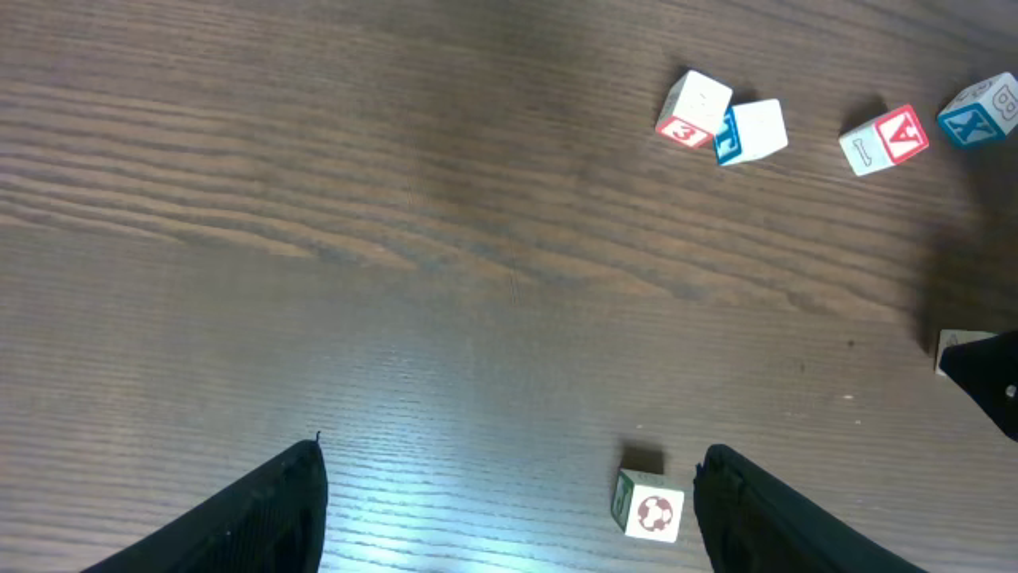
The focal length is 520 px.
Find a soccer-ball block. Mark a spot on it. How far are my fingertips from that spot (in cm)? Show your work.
Where the fingertips would meet: pixel (507, 470), depth ≈ 9.5 cm
Soccer-ball block: pixel (648, 498), depth ≈ 29.0 cm
Forward = object depth - fingertip depth = 29.0 - 9.5 = 19.5 cm
Right of the fingertips ≈ 7.7 cm
Down from the fingertips ≈ 8.5 cm
Distance = √(forward² + right² + down²) = √(19.5² + 7.7² + 8.5²) = 22.6 cm
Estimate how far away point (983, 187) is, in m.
0.356
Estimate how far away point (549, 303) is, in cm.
31.9
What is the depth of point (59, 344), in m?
0.287
